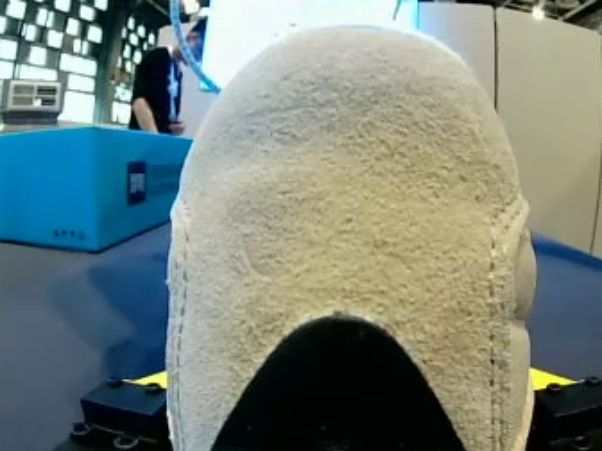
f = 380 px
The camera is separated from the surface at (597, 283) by 30.1 cm.
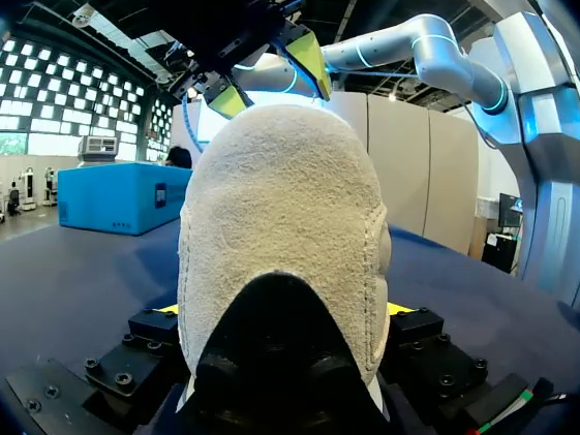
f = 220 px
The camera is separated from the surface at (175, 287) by 19.3 cm.
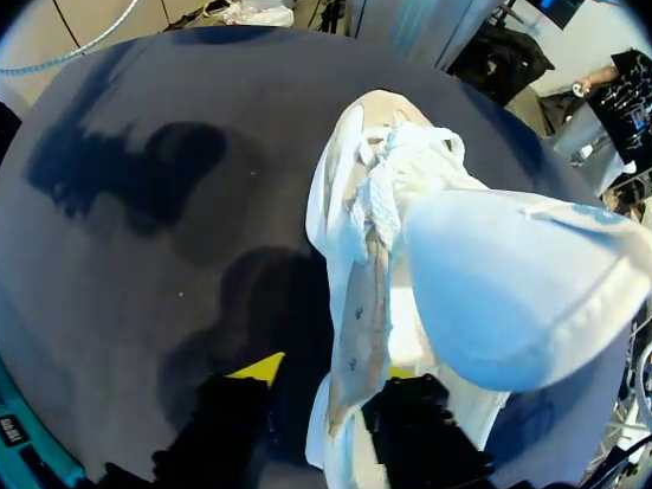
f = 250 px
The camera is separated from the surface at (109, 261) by 15.9 cm.
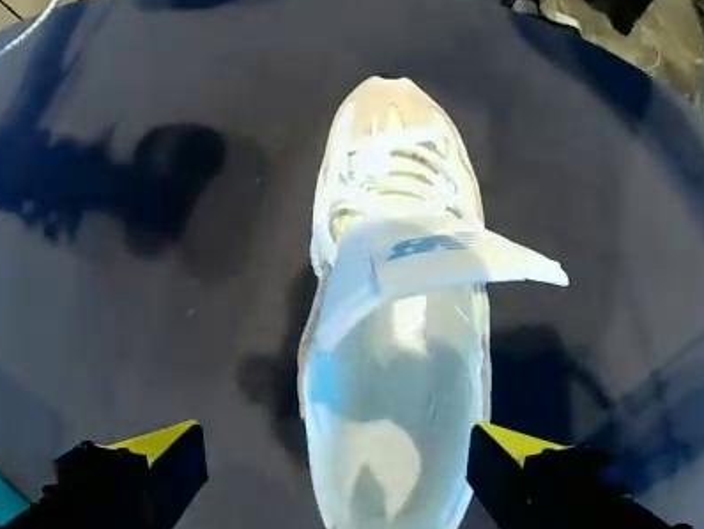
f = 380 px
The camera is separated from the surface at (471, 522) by 22.0 cm.
